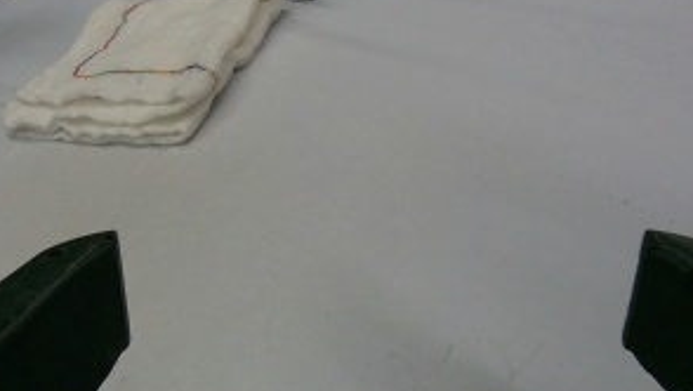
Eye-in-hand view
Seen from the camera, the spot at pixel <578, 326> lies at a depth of 0.15 m.
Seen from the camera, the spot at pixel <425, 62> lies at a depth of 0.26 m.
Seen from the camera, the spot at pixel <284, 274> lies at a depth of 0.18 m.
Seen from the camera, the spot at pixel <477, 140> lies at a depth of 0.21 m.
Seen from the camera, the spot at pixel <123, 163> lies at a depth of 0.26 m.
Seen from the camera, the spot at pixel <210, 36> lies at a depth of 0.29 m.
